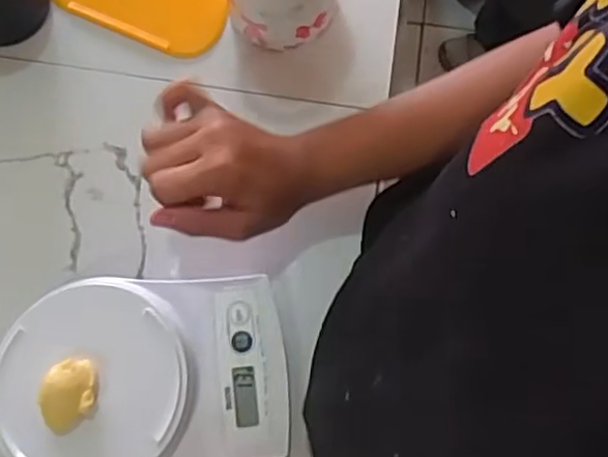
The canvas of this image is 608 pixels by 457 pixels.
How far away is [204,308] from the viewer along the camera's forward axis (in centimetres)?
47.1

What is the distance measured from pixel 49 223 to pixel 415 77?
1.105 m

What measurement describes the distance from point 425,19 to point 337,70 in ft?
3.390

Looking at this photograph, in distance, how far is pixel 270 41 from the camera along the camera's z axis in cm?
52.7

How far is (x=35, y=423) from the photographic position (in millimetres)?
430

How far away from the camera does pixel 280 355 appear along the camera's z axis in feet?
1.540

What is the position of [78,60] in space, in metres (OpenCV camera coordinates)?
(-0.184, -0.137, 0.535)

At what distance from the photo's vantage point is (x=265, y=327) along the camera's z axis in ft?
1.547

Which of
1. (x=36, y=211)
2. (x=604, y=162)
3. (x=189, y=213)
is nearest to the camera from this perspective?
(x=604, y=162)

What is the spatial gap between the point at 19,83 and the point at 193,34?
0.146 metres

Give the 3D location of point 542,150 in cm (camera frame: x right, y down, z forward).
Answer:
(7.2, -2.4, 20.6)

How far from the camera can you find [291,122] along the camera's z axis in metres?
0.533

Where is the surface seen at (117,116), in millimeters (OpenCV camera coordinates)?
(-148, -88, 524)

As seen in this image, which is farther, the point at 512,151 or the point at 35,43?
the point at 35,43

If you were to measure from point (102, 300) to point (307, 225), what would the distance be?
15.4cm

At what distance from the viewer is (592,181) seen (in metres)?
0.192

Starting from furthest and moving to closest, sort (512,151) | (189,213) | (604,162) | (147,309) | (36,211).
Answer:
1. (36,211)
2. (147,309)
3. (189,213)
4. (512,151)
5. (604,162)

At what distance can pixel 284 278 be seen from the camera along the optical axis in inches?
19.67

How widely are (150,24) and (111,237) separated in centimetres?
17.9

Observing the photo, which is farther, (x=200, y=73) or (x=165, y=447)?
(x=200, y=73)

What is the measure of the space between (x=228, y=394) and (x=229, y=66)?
0.251 m

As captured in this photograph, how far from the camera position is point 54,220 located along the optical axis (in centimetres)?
50.4

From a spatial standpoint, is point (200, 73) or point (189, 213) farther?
point (200, 73)
